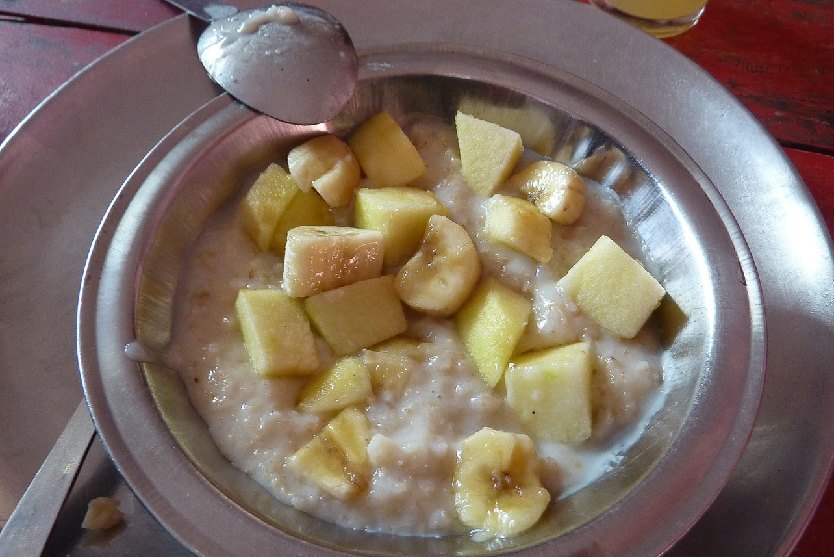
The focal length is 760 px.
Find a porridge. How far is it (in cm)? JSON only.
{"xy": [417, 330], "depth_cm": 21.2}
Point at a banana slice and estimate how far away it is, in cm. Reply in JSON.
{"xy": [499, 483], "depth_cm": 18.2}
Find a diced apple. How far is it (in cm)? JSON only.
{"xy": [613, 288], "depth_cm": 20.6}
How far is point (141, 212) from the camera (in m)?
0.20
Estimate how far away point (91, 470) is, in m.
0.19
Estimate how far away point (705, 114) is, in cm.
25.2
